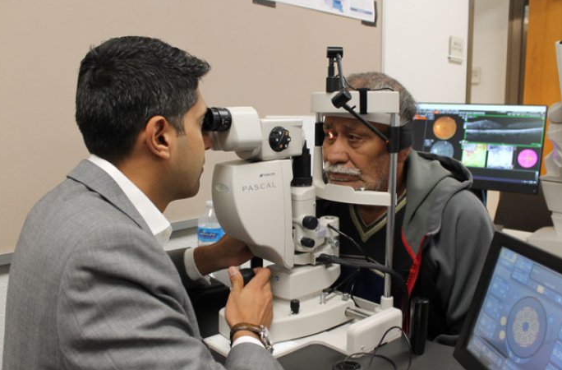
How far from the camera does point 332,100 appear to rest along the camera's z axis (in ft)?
3.32

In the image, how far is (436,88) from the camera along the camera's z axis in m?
2.94

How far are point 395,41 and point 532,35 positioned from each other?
1.99m

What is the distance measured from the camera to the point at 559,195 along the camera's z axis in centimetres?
184

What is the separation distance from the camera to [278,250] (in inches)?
40.5

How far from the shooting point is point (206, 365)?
0.76 metres

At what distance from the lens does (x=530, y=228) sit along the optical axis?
2412mm

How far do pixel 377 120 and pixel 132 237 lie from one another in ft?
2.10

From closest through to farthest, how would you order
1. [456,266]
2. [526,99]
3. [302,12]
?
[456,266], [302,12], [526,99]

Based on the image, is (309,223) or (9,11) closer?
(309,223)

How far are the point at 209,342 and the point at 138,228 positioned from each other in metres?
0.41

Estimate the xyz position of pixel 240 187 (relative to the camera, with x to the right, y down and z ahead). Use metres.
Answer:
(-0.08, 0.01, 0.96)

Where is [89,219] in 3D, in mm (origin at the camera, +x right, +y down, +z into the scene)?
(-289, 53, 732)

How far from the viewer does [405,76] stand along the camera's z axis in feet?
8.79

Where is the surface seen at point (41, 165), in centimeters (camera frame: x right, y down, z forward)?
(-68, -5, 138)

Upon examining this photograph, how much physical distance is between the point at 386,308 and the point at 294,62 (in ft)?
4.04

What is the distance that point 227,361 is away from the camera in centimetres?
86

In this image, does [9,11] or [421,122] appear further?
[421,122]

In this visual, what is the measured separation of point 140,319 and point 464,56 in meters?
2.99

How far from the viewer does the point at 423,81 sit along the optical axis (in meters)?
2.83

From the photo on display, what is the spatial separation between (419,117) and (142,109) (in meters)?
1.75

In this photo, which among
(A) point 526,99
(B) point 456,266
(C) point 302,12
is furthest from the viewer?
(A) point 526,99

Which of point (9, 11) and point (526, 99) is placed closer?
point (9, 11)
